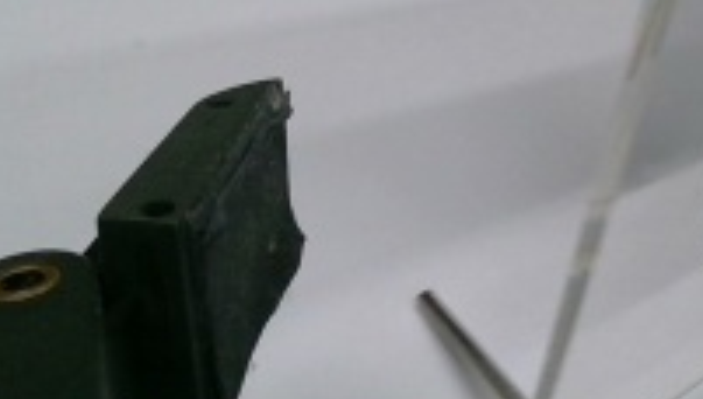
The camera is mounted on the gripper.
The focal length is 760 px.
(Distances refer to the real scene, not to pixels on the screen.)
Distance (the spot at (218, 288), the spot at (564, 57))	318 mm
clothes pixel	not in view
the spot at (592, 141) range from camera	324 mm
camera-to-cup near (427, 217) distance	cup not found
